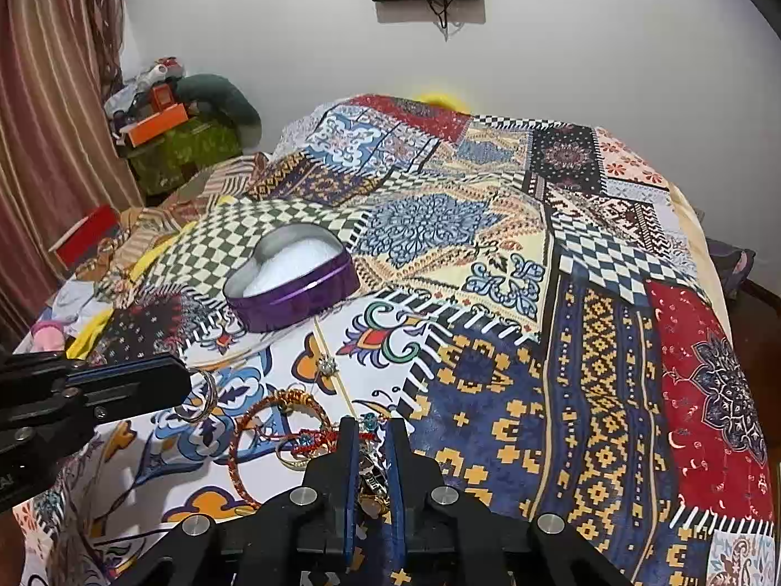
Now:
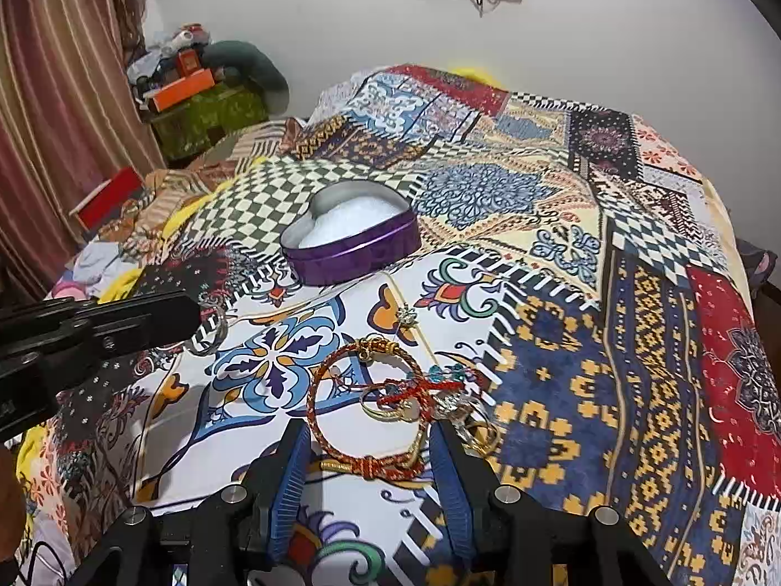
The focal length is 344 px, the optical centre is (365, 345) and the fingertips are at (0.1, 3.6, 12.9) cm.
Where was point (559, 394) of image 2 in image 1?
[478, 439]
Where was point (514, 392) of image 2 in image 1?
[427, 440]
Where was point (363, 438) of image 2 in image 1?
[276, 485]
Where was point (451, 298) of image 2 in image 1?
[373, 344]
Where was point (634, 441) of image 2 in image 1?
[563, 484]
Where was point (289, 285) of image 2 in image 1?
[235, 332]
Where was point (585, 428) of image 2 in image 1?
[502, 475]
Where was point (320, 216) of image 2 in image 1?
[266, 261]
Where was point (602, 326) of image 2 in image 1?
[542, 359]
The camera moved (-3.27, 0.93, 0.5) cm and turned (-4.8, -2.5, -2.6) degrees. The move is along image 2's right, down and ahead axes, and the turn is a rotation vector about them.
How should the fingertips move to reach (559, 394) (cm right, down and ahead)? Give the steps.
Match in image 1: (478, 439)
Lens distortion: too large to triangulate
Depth ≈ 13.2 cm
Right of the camera ≈ 8.5 cm
Down from the camera ≈ 2.1 cm
Offset = (right, down, depth) - fingertips = (8.5, 2.1, 13.2) - (0.1, 3.6, 12.9) = (8.4, -1.5, 0.3) cm
Would closing now pinch that exact spot? no
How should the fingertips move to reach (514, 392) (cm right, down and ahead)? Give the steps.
Match in image 1: (427, 440)
Lens distortion: too large to triangulate
Depth ≈ 13.4 cm
Right of the camera ≈ 6.3 cm
Down from the camera ≈ 2.0 cm
Offset = (right, down, depth) - fingertips = (6.3, 2.0, 13.4) - (0.1, 3.6, 12.9) = (6.2, -1.6, 0.5) cm
Would closing now pinch that exact spot? no
